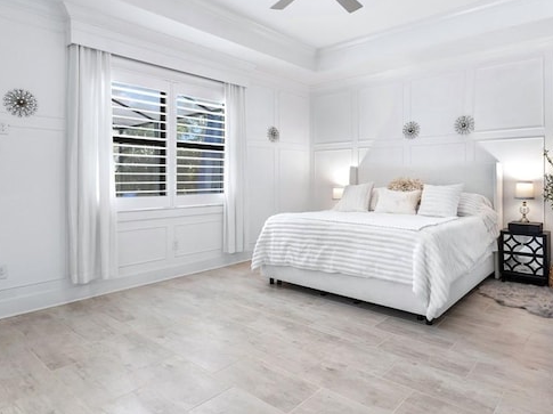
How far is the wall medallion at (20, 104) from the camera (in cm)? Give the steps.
Edge pixels: (3, 102), (37, 103)
True size ≈ 30.6 cm
Apparent size = sqrt((37 - 3)^2 + (103 - 102)^2) = 34 px
Focal length ≈ 370 px
Distance = focal length * true size / apparent size = 370 * 30.6 / 34 = 333.0 cm
